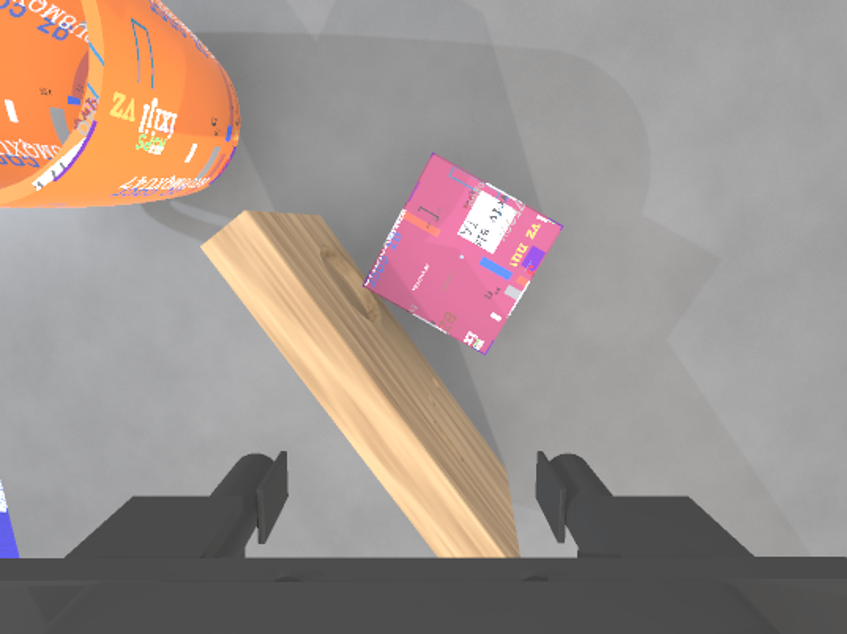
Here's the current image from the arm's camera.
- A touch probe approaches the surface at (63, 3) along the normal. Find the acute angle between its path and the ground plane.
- ~6°
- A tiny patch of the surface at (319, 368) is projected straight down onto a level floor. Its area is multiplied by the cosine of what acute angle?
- ~0°
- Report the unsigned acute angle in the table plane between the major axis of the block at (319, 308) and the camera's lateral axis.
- ~54°
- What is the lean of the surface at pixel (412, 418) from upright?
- ~1°
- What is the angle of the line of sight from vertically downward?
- ~11°
